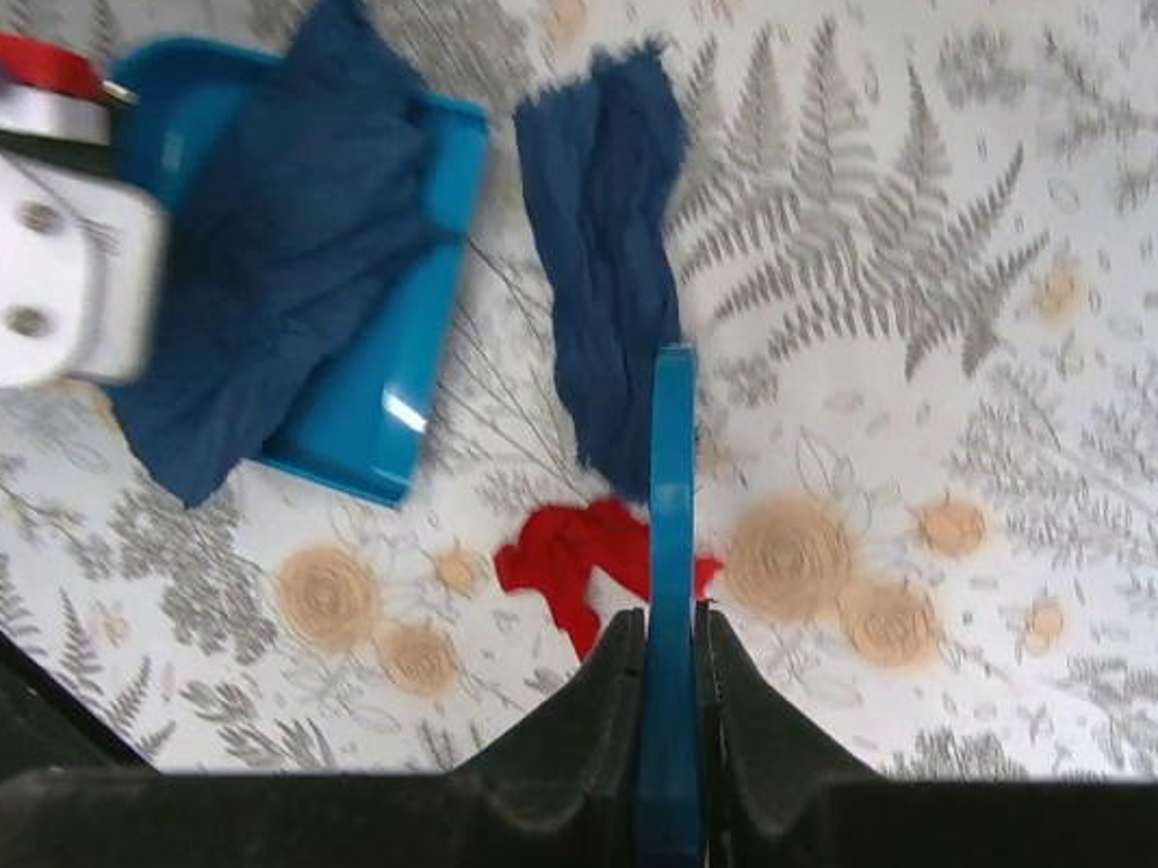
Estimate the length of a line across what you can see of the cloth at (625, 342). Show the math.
Actual size ≈ 14.4 cm
Endpoints: (592, 66), (645, 501)
Size in the image = √((645 − 592)² + (501 − 66)²) = 438 px
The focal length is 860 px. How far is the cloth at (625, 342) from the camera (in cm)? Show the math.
Distance from the camera = focal length × actual size ÷ size in the image = 860 × 14.4 ÷ 438 = 28.3 cm
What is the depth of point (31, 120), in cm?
14.0
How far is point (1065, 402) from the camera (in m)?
0.27
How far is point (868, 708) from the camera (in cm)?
29.7
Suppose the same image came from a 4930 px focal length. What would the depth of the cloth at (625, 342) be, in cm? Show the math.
Distance from the camera = focal length × actual size ÷ size in the image = 4930 × 14.4 ÷ 438 = 162.1 cm
